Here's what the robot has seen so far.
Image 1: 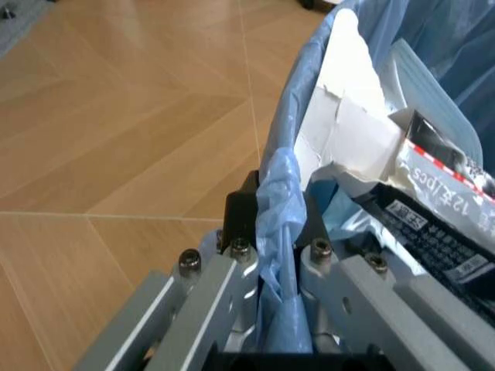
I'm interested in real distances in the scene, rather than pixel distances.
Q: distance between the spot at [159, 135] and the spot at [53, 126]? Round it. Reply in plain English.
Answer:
Just about 0.27 m.
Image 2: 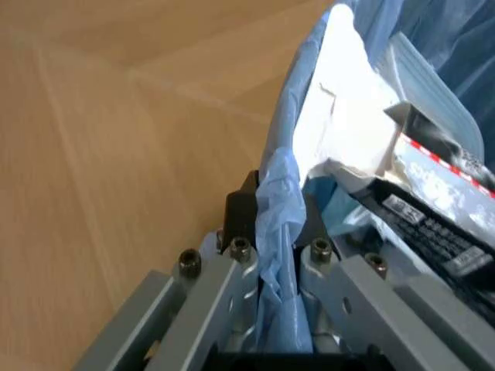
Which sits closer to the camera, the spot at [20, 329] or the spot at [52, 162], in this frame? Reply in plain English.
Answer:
The closer one is the spot at [20, 329].
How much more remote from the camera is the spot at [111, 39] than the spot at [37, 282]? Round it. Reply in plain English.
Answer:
The gap is 0.20 m.
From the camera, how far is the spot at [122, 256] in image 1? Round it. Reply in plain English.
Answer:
It's roughly 0.50 m from the lens.
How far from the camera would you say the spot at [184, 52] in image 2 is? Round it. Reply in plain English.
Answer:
0.56 m from the camera.
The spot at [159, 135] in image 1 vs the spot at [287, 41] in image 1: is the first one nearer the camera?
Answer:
Yes.
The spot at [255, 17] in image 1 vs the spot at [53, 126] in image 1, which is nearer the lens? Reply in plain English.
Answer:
Looks like the spot at [53, 126] in image 1.
